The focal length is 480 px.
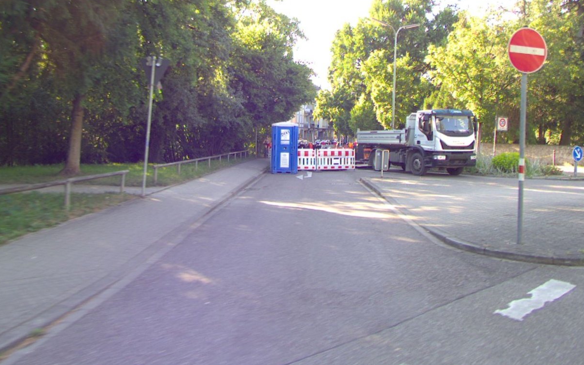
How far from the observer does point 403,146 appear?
22.5 m

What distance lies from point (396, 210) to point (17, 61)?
794cm

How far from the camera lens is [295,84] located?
1173 inches

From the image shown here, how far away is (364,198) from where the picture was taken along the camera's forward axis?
12.2 metres

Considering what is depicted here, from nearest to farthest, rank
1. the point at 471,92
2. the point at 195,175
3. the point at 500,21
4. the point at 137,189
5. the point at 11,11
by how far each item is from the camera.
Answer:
the point at 11,11
the point at 137,189
the point at 195,175
the point at 500,21
the point at 471,92

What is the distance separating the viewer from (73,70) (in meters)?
8.97

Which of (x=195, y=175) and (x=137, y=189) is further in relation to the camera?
(x=195, y=175)

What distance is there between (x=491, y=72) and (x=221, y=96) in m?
19.3

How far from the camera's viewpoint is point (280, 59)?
31268 mm

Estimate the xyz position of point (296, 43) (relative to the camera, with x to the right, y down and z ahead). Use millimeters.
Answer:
(292, -10548, 37247)

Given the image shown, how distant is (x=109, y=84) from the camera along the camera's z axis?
13.1 meters

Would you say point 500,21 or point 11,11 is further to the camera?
point 500,21

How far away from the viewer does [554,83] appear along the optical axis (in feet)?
121

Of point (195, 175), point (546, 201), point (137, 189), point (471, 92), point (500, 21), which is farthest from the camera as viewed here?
point (471, 92)

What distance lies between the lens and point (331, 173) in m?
21.0

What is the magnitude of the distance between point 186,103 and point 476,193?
13.8 metres

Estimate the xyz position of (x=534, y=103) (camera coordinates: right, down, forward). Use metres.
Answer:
(17.48, -5.61, 36.37)

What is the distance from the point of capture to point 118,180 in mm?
13216

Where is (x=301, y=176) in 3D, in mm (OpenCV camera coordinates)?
(337, -242, 19328)

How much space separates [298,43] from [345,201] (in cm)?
2791

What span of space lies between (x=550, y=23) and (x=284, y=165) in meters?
22.2

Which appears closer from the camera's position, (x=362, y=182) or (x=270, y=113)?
(x=362, y=182)

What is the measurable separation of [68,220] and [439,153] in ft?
53.6
